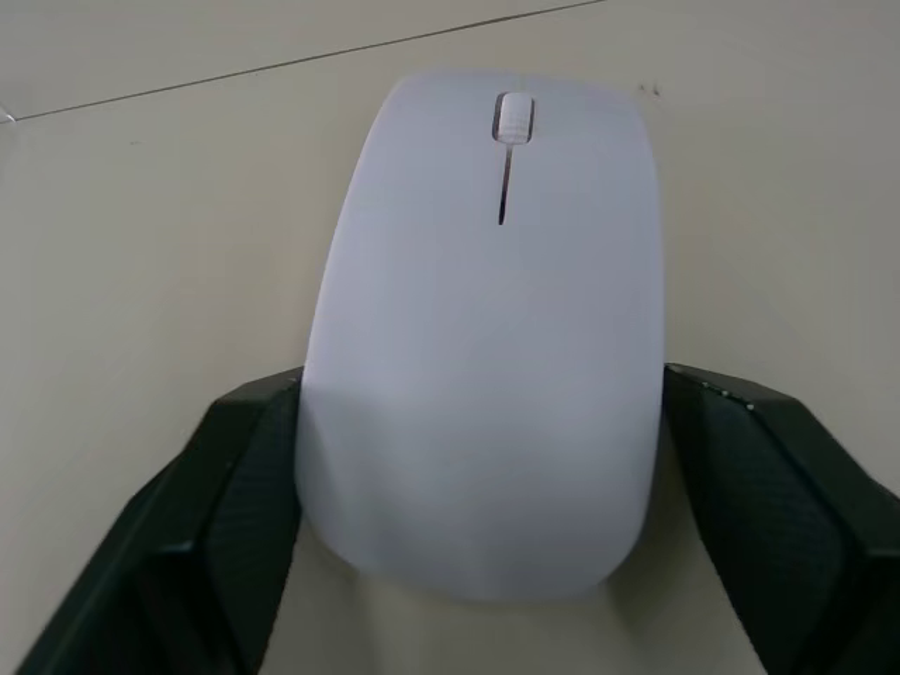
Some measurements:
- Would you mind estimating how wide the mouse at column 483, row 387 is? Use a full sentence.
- Width-wise, the mouse at column 483, row 387 comes in at 5.7 cm.
